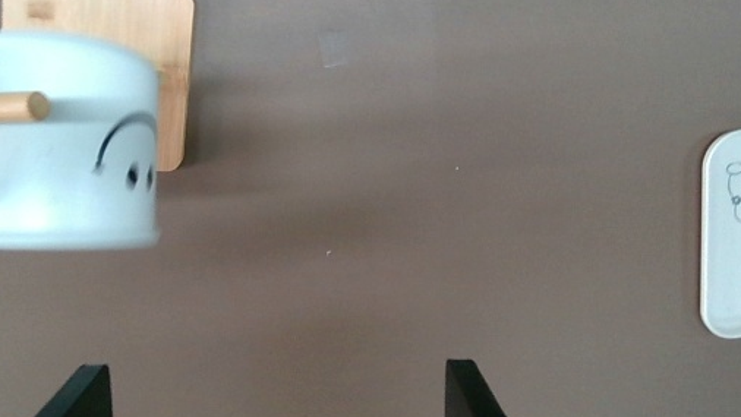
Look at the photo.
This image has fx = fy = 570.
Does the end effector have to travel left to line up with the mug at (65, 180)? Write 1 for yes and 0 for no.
1

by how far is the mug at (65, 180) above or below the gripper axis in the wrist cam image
5.0 centimeters up.

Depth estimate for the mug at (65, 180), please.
~21.4 centimeters.

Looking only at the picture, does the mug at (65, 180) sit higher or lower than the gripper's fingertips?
Higher.

